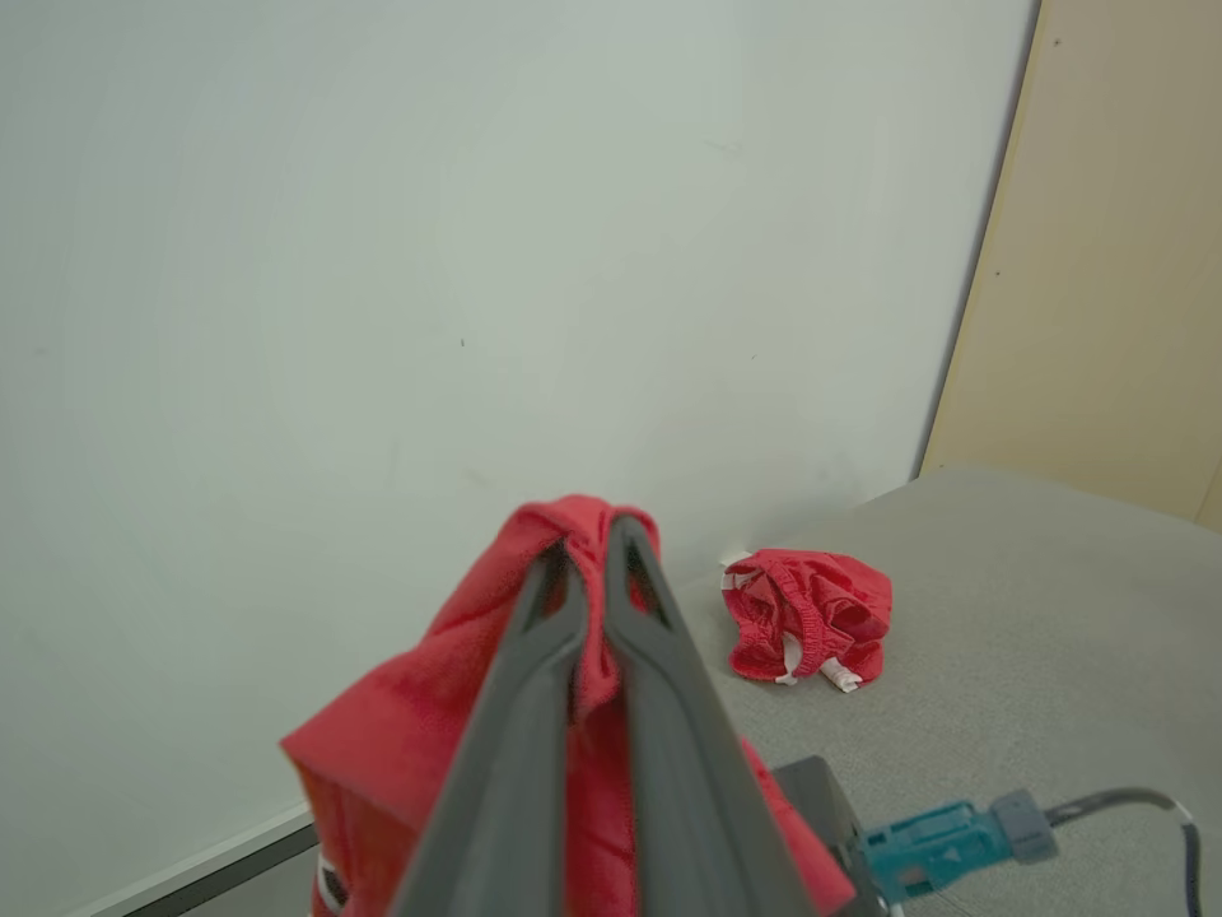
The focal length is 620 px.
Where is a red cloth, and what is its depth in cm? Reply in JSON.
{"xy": [814, 594], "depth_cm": 57.5}
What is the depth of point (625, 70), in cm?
70.1
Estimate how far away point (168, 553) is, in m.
0.547
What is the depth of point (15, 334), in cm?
43.2
